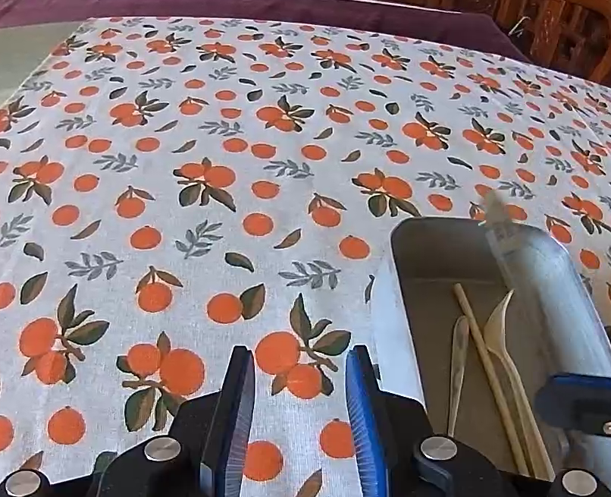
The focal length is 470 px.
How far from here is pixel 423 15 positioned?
1054 mm

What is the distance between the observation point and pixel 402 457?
8.1 cm

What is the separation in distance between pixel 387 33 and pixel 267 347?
2.883ft

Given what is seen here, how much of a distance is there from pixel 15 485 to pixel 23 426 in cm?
17.4

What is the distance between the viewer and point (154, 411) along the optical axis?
219mm

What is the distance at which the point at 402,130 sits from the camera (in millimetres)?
434

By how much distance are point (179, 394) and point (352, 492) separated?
3.96 inches

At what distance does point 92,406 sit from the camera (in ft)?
0.706

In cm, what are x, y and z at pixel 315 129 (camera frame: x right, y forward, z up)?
(0.9, 41.5, 10.8)

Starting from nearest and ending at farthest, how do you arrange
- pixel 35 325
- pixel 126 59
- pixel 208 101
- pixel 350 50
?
pixel 35 325 < pixel 208 101 < pixel 126 59 < pixel 350 50

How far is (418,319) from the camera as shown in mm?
279

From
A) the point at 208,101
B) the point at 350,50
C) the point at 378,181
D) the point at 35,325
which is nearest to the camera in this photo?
the point at 35,325

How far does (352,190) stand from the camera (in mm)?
360

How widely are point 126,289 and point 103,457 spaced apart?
10.6 centimetres

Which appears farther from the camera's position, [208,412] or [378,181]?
[378,181]

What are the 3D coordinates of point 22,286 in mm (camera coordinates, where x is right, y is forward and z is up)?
(-180, 257, -24)

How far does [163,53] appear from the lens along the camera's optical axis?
50.0 centimetres

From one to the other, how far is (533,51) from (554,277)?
979 mm

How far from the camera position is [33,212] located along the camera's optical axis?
0.302m

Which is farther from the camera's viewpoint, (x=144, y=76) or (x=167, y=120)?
(x=144, y=76)

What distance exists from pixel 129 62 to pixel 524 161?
0.444 meters

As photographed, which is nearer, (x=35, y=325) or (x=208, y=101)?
(x=35, y=325)

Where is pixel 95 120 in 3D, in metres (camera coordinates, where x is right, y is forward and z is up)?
(-0.196, 0.391, 0.119)
